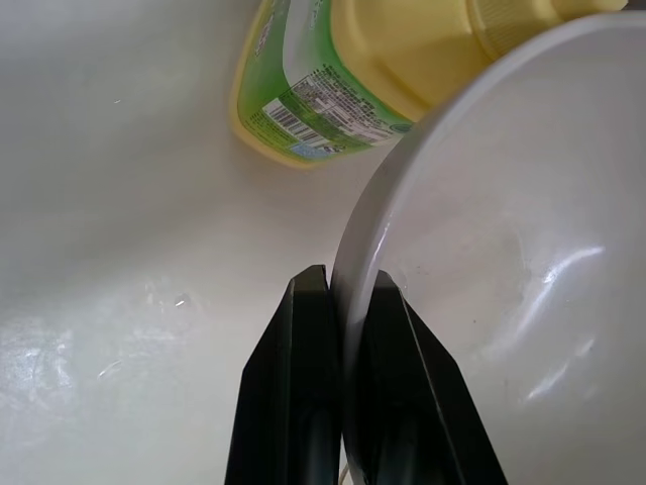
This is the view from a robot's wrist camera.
* **more distant of pixel (596,393) / pixel (483,149):** pixel (596,393)
* **more distant of pixel (170,372) / pixel (486,318):** pixel (170,372)
* **more distant of pixel (399,96) / pixel (411,159):** pixel (399,96)
* **pixel (483,149) / pixel (170,372) distance (centimeters):** 20.1
